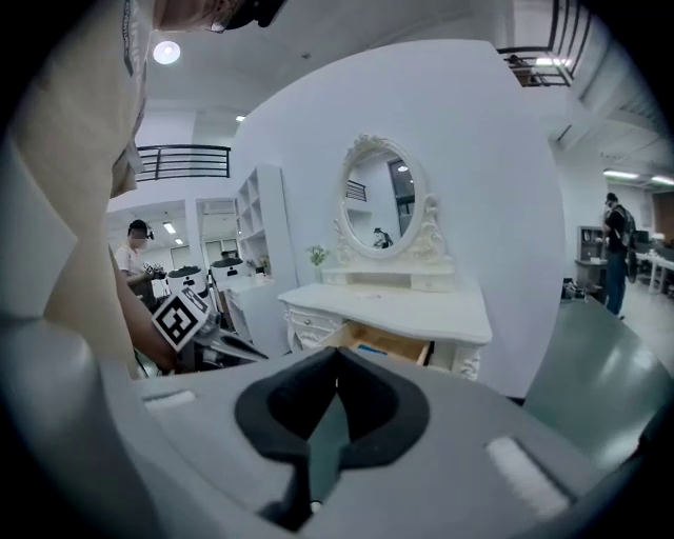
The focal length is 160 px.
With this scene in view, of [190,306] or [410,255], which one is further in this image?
[410,255]

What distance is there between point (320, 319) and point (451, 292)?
0.593 meters

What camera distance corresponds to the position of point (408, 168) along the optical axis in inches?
27.71

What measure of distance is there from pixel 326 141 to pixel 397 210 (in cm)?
81.7

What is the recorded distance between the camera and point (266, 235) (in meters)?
1.444

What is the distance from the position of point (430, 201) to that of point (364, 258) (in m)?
0.491

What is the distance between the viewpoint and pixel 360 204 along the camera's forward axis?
97.8cm

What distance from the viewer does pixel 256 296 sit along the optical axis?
1362 mm

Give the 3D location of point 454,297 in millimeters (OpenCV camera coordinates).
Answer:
(461, 118, 538)

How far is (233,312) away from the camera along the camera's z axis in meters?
1.720

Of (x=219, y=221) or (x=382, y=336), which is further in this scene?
(x=219, y=221)

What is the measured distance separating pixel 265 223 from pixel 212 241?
4.069 meters

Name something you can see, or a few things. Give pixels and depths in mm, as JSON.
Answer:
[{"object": "drawer", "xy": [387, 344], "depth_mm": 556}]

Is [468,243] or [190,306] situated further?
[468,243]

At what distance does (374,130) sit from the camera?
2.626 feet

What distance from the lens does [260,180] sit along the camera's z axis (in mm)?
1378

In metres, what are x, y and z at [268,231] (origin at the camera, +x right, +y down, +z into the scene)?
(-0.666, -0.352, 1.453)

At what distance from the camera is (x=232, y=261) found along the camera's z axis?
2.441 meters
